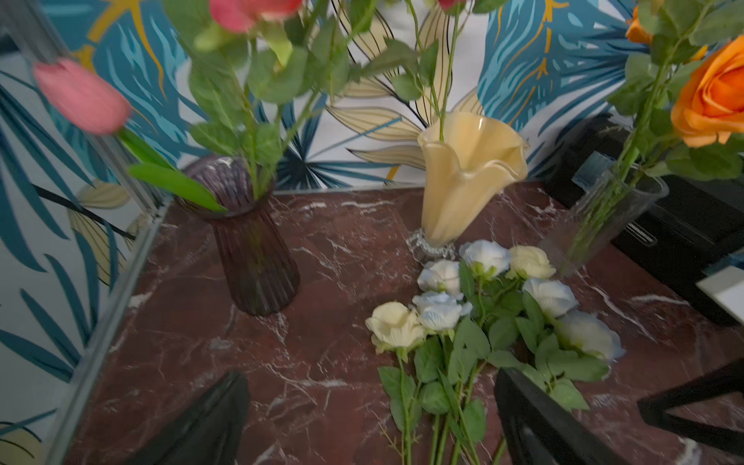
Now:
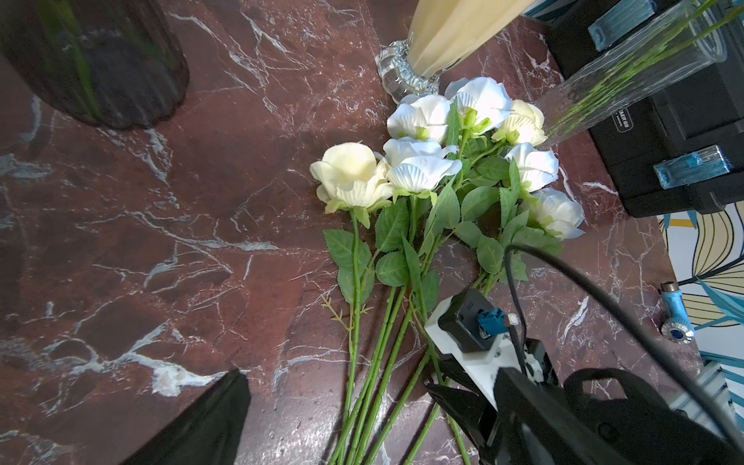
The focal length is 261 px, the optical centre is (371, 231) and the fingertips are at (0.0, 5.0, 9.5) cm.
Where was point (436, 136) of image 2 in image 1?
[453, 287]
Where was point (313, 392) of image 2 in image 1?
out of view
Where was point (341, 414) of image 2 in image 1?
out of view
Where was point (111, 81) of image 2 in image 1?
[265, 291]
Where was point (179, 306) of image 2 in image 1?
[284, 430]
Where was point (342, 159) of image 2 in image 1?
[384, 313]
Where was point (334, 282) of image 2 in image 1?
[388, 411]
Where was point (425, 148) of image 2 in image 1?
[438, 299]
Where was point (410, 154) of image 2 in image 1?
[428, 304]
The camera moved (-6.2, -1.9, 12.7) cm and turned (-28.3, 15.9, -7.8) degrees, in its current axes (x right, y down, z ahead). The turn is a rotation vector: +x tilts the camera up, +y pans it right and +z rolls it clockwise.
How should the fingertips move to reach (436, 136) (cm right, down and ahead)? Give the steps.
In image 1: (453, 287)
Lens distortion: small
Without the rotation = (453, 287) rotated by (28.3, -15.9, 7.8) degrees = (378, 161)
Shift in x = 378 - 436 = -58 px
Pixels from centre = 378 - 371 = 7 px
Depth = (focal length · move right - pixels from centre · move ahead) / shift = (261 · (-6.2) - 7 · 12.7) / (-58) = (-1618.2 - 88.9) / (-58) = -1707.1 / (-58) = 29.4 cm
Right of the camera ≈ 7.4 cm
Down from the camera ≈ -10.0 cm
From the fingertips = (right, down, depth) - fingertips = (7.4, -10.0, 29.4) - (0.0, 5.0, 9.5) = (7.4, -15.0, 19.9) cm
If I closed now, would that point be between the fingertips? no
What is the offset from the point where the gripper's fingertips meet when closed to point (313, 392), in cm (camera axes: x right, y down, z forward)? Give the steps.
In image 1: out of view, so can't triangulate
Estimated depth ≈ 24.0 cm
Right of the camera ≈ -5.4 cm
Down from the camera ≈ 13.9 cm
From the fingertips = (right, down, depth) - fingertips = (-5.4, 13.9, 24.0) - (0.0, 5.0, 9.5) = (-5.4, 8.9, 14.5) cm
If I closed now, would that point be between the fingertips? no
